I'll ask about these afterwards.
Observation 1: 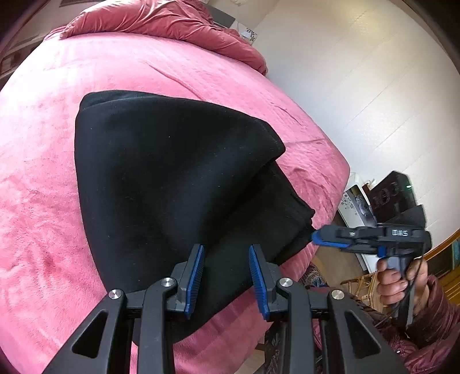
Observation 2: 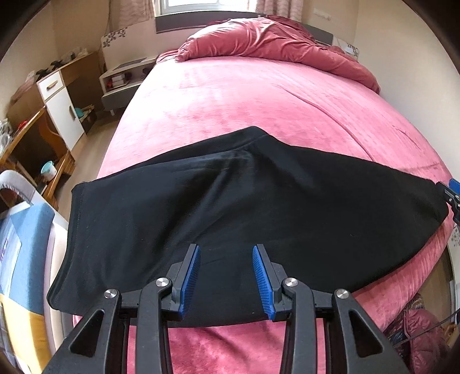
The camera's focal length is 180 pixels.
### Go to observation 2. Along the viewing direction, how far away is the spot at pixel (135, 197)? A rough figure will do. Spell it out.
twenty-two centimetres

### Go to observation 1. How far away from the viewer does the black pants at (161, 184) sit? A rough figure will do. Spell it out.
fifteen centimetres

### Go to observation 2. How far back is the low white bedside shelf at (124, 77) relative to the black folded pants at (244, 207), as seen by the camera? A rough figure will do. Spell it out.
ninety-six centimetres

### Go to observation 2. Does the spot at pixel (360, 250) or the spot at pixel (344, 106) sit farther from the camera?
the spot at pixel (344, 106)

